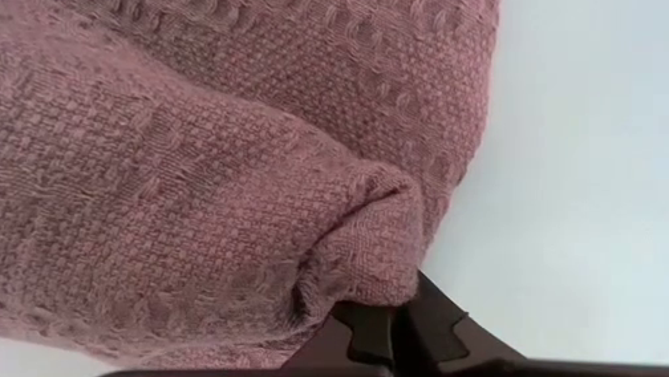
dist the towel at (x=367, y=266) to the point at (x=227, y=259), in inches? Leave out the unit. 1.4
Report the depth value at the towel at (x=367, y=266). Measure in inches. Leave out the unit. 3.5
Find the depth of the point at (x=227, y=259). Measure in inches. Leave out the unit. 4.0
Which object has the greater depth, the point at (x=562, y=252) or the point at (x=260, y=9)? point at (x=562, y=252)
